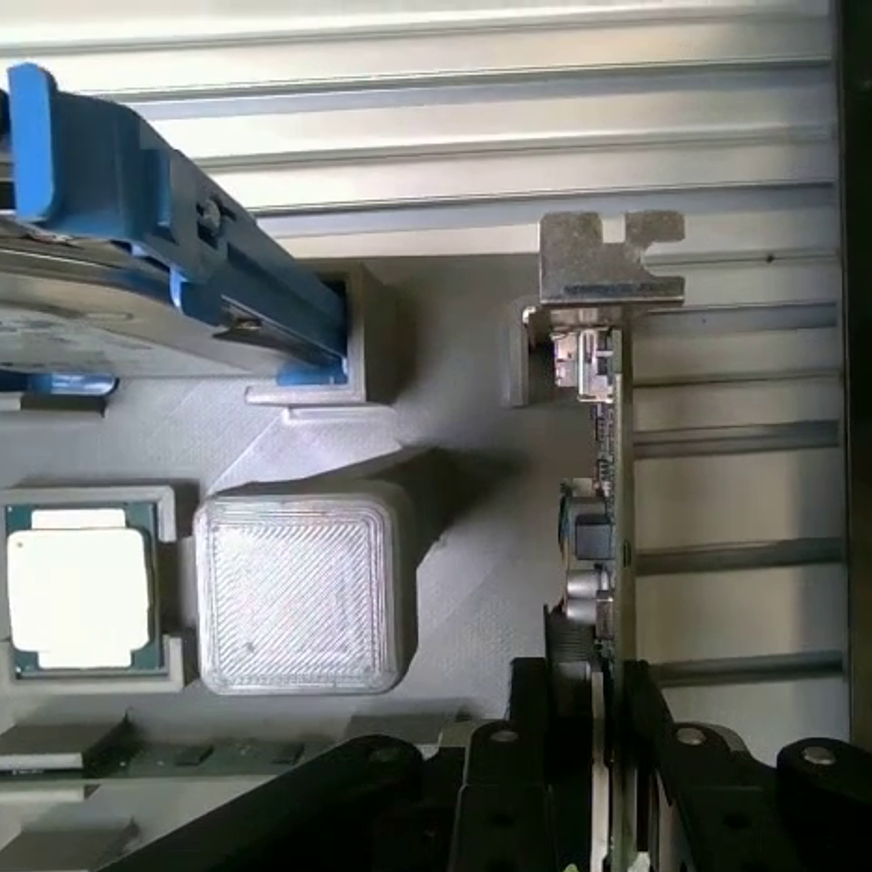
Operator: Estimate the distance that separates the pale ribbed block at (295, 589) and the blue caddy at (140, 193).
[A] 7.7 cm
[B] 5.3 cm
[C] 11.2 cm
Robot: B
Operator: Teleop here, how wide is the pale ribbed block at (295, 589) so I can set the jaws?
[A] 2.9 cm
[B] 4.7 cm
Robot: A
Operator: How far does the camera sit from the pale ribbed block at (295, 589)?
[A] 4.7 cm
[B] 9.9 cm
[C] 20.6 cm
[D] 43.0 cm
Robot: B
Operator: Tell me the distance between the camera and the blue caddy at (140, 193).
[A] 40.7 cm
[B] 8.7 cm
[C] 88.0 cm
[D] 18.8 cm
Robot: B
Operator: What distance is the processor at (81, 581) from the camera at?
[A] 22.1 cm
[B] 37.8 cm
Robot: A
